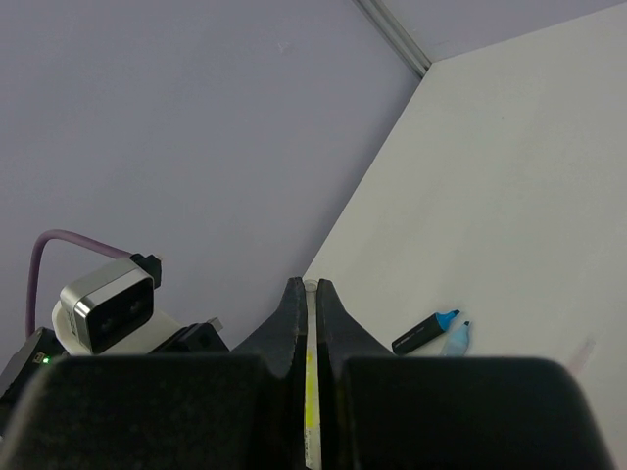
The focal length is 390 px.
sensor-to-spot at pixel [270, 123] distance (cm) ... 72.3
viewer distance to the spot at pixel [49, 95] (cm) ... 55.8
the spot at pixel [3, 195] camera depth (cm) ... 55.2
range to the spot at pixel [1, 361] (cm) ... 58.2
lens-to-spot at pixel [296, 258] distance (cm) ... 79.6
